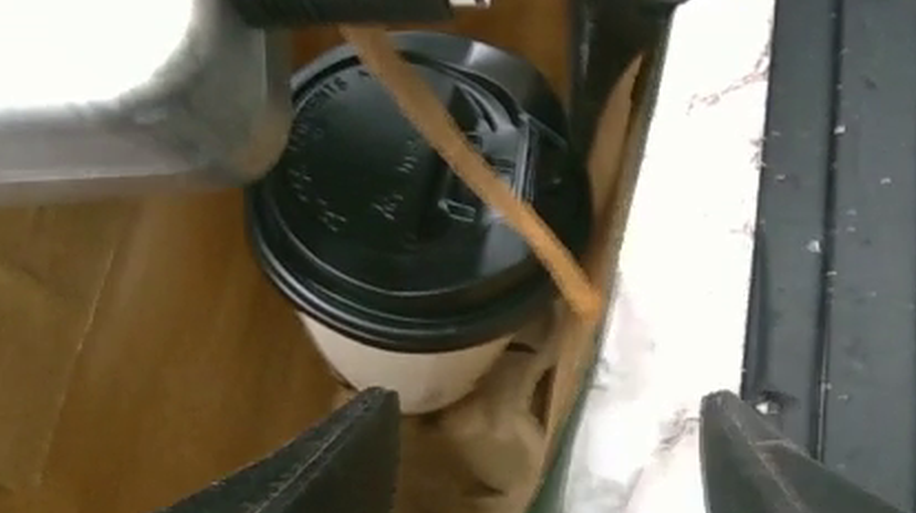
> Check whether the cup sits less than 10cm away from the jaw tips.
yes
